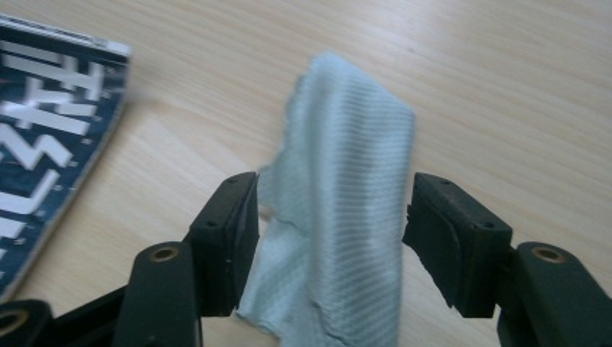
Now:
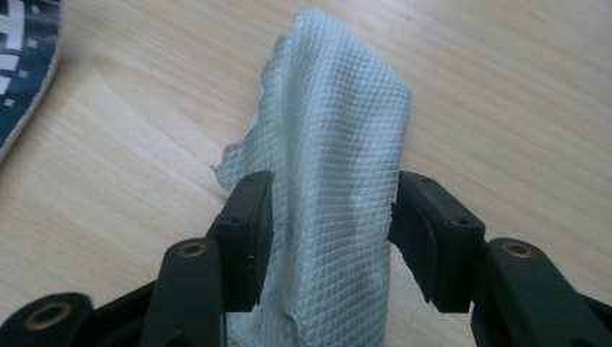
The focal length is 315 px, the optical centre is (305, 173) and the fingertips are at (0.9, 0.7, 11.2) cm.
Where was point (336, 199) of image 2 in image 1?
[352, 208]
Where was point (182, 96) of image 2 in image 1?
[220, 129]
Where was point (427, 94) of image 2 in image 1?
[430, 115]
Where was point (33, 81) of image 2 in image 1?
[104, 124]
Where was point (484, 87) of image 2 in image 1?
[483, 105]
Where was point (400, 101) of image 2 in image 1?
[405, 123]
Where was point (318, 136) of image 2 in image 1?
[334, 156]
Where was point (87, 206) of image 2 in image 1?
[148, 221]
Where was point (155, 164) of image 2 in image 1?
[201, 186]
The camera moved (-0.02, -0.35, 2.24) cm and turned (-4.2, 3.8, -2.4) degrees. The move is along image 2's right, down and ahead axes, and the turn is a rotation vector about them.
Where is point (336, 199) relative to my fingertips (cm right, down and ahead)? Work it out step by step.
Match in image 1: (352, 208)
Lens distortion: small
Corrected for the turn = (352, 208) rotated by (4.2, -3.8, 2.4) degrees = (330, 186)
Shift in y = 186 − 199 = -13 px
Pixels from centre = 186 − 173 = 13 px
Depth = (focal length × move down − pixels from centre × move ahead) / shift = (315 × (-0.35) − 13 × 2.24) / (-13) = (-110.25 − 29.12) / (-13) = -139.37 / (-13) = 10.7 cm
Right of the camera = (x − centre x) × depth / focal length = (336 − 305) × 10.7 / 315 = 1.1 cm
Down from the camera = (y − centre y) × depth / focal length = (199 − 173) × 10.7 / 315 = 0.9 cm
From the fingertips = (right, down, depth) − fingertips = (1.1, 0.9, 10.7) − (0.9, 0.7, 11.2) = (0.2, 0.2, -0.5) cm
Would closing now pinch that exact spot? yes
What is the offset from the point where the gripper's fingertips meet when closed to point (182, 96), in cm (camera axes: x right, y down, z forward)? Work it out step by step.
Match in image 1: (220, 129)
Lens distortion: small, but the shift is too small to rely on once the turn is undone
Estimated depth ≈ 14.5 cm
Right of the camera = (x − centre x) × depth / focal length = (182 − 305) × 14.5 / 315 = -5.7 cm
Down from the camera = (y − centre y) × depth / focal length = (96 − 173) × 14.5 / 315 = -3.5 cm
From the fingertips = (right, down, depth) − fingertips = (-5.7, -3.5, 14.5) − (0.9, 0.7, 11.2) = (-6.6, -4.2, 3.3) cm
Would closing now pinch that exact spot? no
